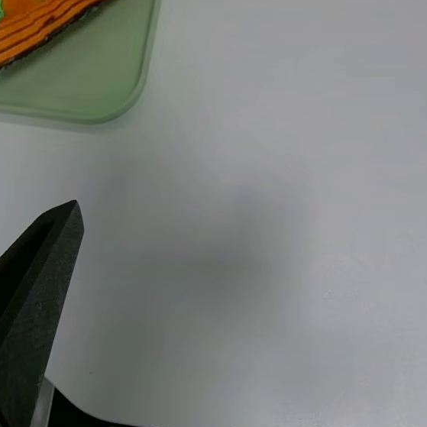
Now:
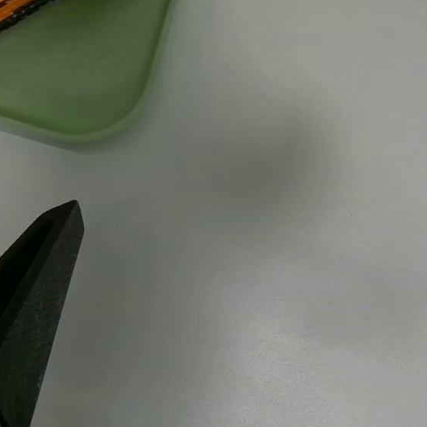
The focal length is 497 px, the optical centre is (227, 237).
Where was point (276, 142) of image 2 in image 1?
[239, 109]
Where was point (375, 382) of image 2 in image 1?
[347, 282]
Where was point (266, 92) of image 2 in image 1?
[228, 75]
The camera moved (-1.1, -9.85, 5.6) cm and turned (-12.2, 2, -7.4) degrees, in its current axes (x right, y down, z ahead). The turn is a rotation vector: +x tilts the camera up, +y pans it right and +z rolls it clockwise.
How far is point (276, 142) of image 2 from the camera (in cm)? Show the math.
In image 1: (239, 109)
Lens distortion: small
With the camera's turn undone = (239, 109) rotated by (12.2, -2, 7.4) degrees = (247, -10)
Shift in y = -10 - 142 = -152 px
Pixels from centre = -10 - 237 = -247 px
Depth = (focal length × move down - pixels from centre × move ahead) / shift = (497 × (-9.85) - (-247) × 5.6) / (-152) = (-4895.45 - (-1383.2)) / (-152) = -3512.25 / (-152) = 23.1 cm
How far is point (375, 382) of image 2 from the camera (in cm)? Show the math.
In image 1: (347, 282)
Lens distortion: small
With the camera's turn undone = (347, 282) rotated by (12.2, -2, 7.4) degrees = (329, 190)
Shift in y = 190 - 382 = -192 px
Pixels from centre = 190 - 237 = -47 px
Depth = (focal length × move down - pixels from centre × move ahead) / shift = (497 × (-9.85) - (-47) × 5.6) / (-192) = (-4895.45 - (-263.2)) / (-192) = -4632.25 / (-192) = 24.1 cm
